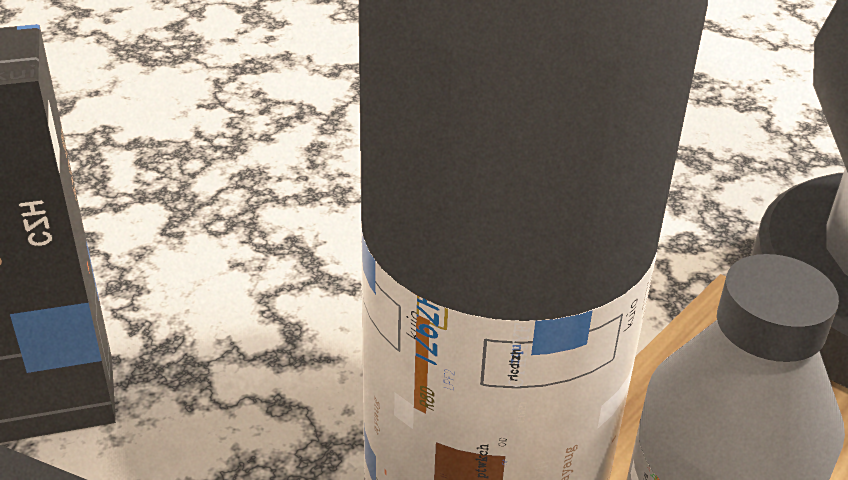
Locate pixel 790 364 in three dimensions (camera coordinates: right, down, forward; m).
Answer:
(0.100, 0.034, 0.293)

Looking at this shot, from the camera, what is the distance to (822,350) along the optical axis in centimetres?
47.9

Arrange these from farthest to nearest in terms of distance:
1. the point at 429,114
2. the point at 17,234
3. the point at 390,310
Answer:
the point at 17,234 → the point at 390,310 → the point at 429,114

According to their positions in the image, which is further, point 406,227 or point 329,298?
point 329,298

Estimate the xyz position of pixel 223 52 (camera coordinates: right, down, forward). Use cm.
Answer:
(-13.3, -12.4, 71.1)

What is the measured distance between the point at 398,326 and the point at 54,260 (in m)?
0.160

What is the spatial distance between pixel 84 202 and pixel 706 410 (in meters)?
0.387

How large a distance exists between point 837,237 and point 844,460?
105 mm

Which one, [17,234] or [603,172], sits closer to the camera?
[603,172]

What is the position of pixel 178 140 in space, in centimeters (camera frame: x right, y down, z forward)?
(-14.4, -5.8, 62.8)

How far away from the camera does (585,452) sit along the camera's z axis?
0.332 m

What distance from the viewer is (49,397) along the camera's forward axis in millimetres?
438

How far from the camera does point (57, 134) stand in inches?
15.32

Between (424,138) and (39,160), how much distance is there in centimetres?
17.3

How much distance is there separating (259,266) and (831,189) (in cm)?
29.2

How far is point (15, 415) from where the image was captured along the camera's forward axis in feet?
1.441

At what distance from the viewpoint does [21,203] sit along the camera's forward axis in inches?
14.94

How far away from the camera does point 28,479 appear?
0.931 feet

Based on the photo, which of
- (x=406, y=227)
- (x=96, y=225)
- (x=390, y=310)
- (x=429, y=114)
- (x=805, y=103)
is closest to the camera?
(x=429, y=114)

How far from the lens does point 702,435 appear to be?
304mm

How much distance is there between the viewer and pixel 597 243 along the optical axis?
27.4cm
